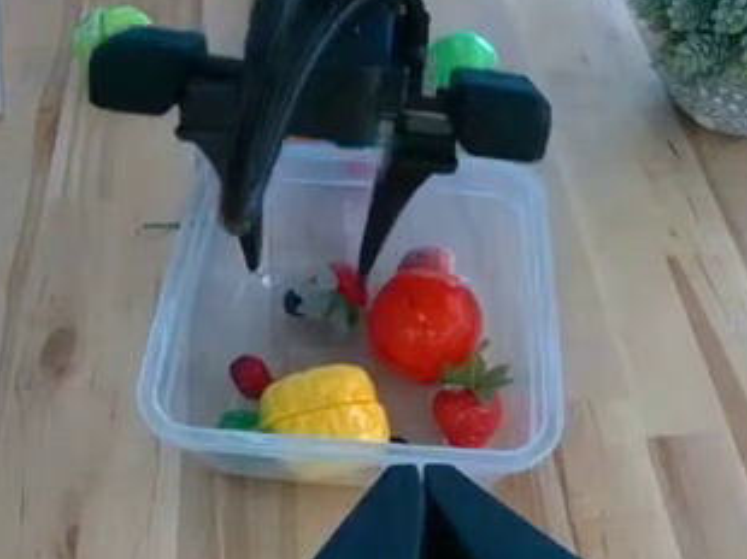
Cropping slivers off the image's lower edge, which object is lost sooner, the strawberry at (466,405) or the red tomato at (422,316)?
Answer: The strawberry
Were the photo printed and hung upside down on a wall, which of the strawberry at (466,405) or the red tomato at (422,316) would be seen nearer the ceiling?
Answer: The strawberry
